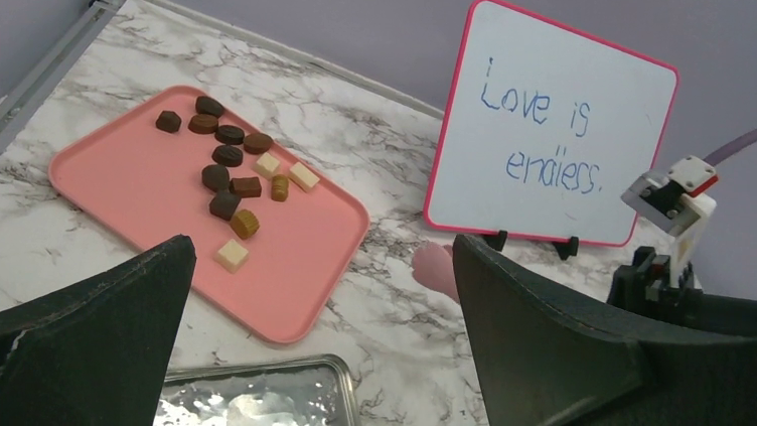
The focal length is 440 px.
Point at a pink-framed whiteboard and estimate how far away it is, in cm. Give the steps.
Pixel: (563, 99)
Opposite edges: (529, 237), (577, 30)
Size in pixels = sqrt((577 - 529)**2 + (237 - 30)**2) = 212 px
True size ~ 29.7 cm
Depth = focal length * true size / size in pixels = 440 * 29.7 / 212 = 61.6 cm
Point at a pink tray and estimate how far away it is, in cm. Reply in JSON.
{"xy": [124, 173], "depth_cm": 45.9}
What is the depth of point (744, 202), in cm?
82.8
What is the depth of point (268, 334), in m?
0.412
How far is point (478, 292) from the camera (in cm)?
12.2
